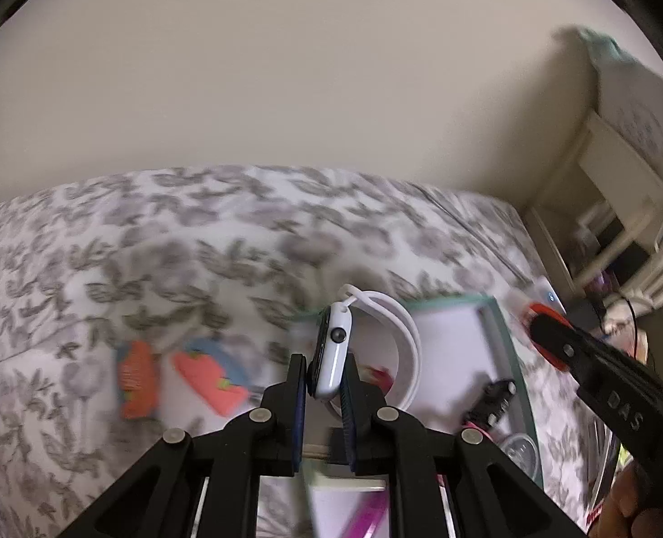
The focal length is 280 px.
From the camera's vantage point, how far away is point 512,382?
0.713 feet

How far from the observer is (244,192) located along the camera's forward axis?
347 millimetres

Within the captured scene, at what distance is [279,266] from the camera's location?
289 millimetres

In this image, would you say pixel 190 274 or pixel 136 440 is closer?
pixel 136 440

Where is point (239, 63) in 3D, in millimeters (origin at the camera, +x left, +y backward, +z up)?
(116, -279, 275)

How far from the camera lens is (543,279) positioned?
32.0cm

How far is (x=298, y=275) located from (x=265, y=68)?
0.914 feet

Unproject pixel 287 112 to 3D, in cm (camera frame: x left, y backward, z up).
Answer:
(5.9, -34.4, 22.1)

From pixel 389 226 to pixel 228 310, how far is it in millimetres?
220

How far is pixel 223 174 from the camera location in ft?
1.20

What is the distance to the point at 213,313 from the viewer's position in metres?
0.25

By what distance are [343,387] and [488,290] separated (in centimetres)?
30.6

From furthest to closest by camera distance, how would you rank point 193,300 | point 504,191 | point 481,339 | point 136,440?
point 504,191, point 481,339, point 193,300, point 136,440

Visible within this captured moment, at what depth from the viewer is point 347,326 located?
0.10 m

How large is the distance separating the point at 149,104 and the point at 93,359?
35.1 cm

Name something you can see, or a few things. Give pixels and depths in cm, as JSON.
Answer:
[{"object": "white smartwatch", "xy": [332, 351], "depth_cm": 9.5}]

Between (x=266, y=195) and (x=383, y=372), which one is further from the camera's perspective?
(x=266, y=195)

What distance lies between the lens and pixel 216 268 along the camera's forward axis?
273 mm
